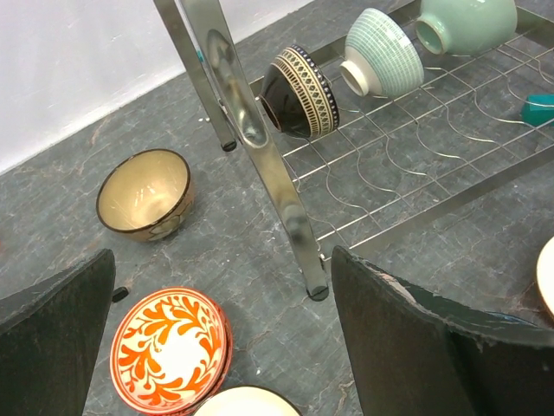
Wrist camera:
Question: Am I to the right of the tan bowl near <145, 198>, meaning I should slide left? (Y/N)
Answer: Y

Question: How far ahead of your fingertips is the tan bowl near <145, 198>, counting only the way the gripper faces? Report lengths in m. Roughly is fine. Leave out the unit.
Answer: 0.26

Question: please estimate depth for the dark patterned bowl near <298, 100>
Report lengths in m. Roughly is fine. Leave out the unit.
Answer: 0.40

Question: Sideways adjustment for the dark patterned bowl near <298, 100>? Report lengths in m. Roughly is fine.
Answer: 0.08 to the right

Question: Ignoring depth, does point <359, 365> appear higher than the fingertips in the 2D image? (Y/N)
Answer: N

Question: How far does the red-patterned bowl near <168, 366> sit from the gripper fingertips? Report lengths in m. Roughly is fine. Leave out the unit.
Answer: 0.27

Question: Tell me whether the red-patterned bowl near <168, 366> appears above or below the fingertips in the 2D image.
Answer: below

